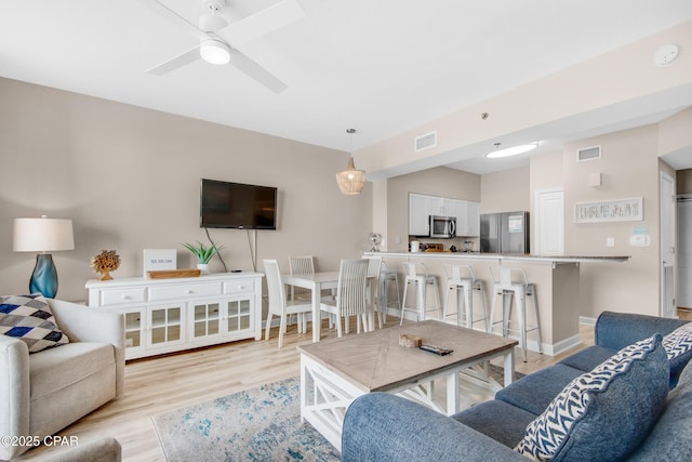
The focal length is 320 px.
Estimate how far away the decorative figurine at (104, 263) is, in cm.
310.9
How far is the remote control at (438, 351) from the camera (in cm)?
192.4
